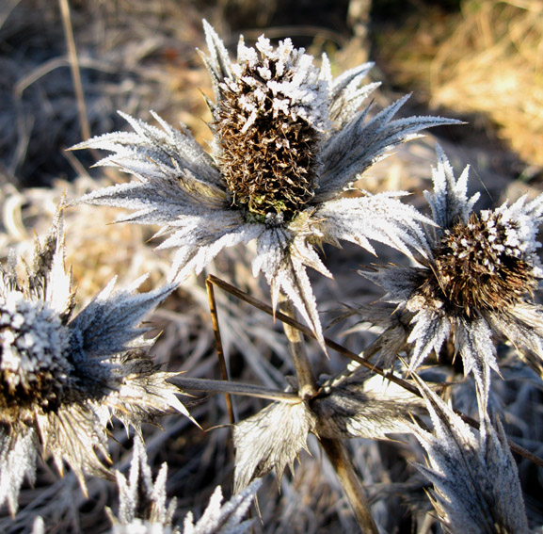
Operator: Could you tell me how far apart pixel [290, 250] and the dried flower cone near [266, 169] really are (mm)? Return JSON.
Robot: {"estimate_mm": 19}
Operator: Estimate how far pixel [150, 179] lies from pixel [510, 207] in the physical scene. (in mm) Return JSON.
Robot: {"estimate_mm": 77}
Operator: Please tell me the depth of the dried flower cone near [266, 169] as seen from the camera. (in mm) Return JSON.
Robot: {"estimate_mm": 160}
